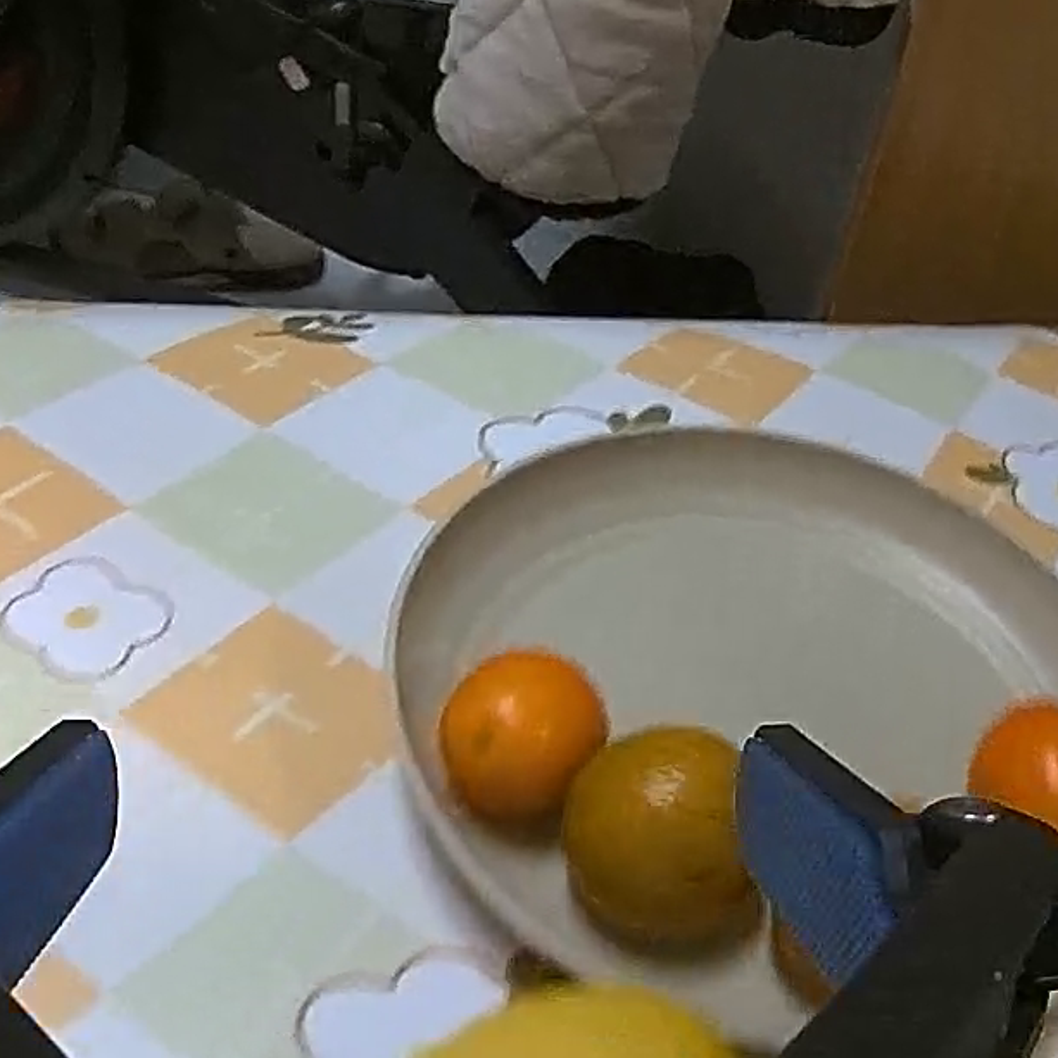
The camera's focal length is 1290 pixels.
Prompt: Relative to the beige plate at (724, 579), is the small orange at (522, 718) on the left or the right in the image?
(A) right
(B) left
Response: B

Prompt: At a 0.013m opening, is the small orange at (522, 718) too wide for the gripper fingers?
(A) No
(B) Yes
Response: B

